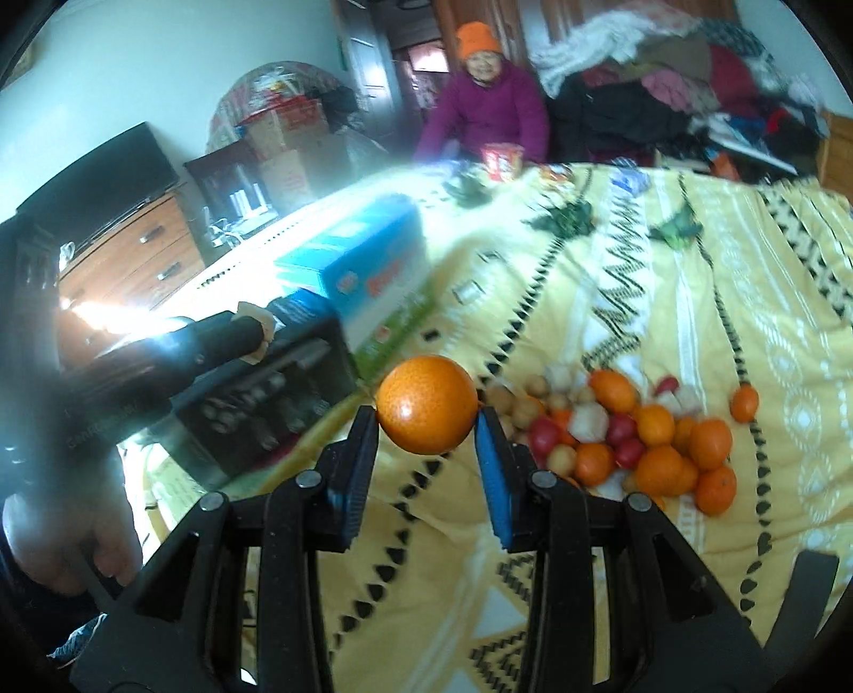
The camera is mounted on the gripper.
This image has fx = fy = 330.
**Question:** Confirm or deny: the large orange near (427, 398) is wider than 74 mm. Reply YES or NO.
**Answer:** NO

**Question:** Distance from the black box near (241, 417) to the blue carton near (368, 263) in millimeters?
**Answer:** 192 mm

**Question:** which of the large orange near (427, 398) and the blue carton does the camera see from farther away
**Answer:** the blue carton

